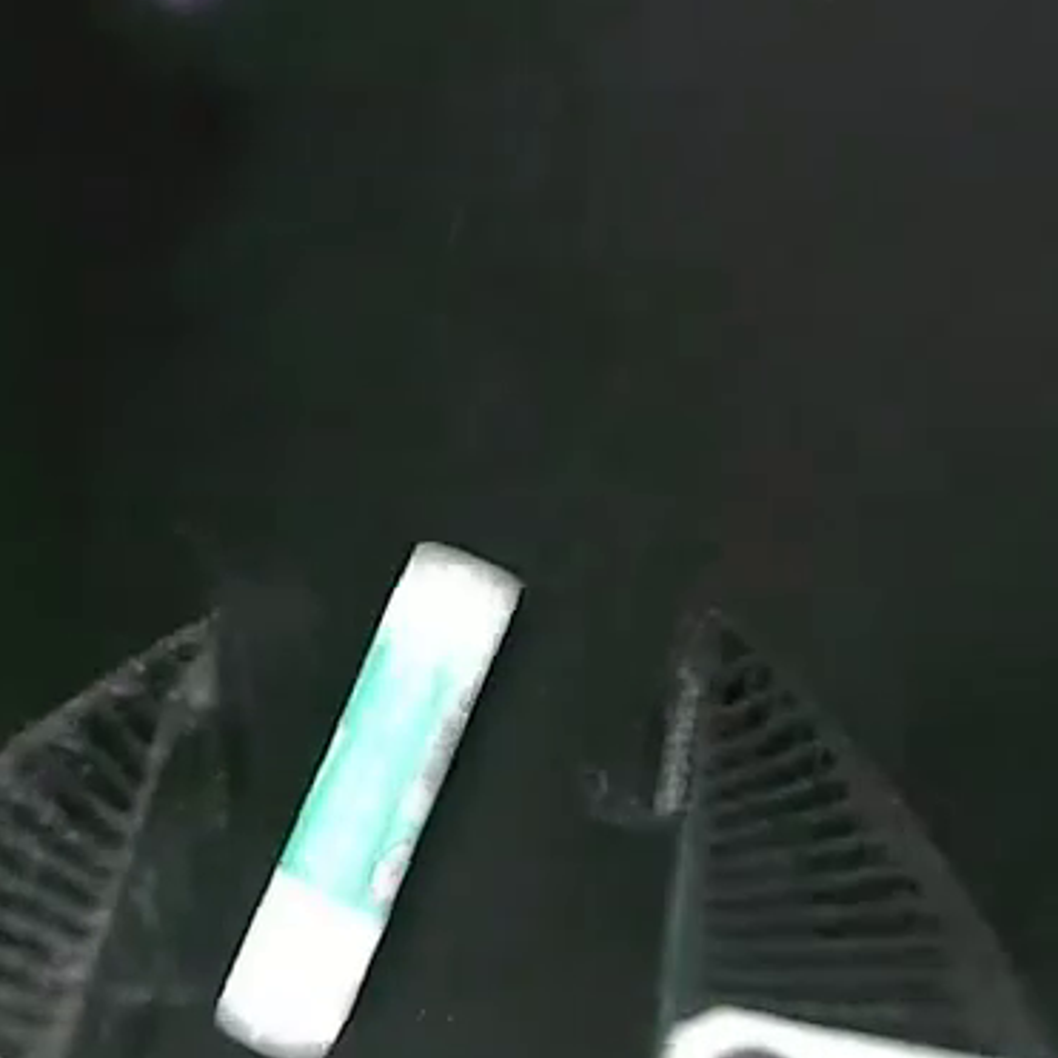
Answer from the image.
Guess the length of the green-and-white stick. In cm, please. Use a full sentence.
The object referred to as the green-and-white stick is roughly 9.2 cm long.
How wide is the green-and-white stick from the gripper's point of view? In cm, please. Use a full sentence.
For the green-and-white stick, the width is 2.1 cm.
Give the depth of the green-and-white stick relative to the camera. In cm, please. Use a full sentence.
Relative to the camera, the green-and-white stick sits at a depth of 22.4 cm.
